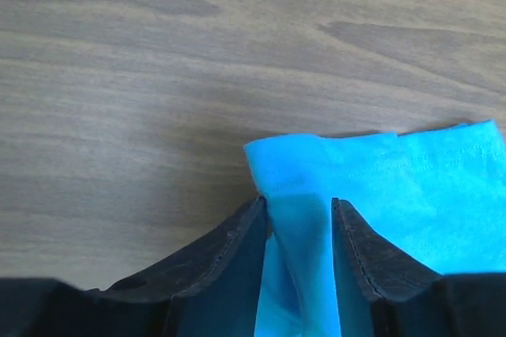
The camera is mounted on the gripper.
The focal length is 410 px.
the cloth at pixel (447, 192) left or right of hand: right
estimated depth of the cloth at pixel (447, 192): 0.217 meters
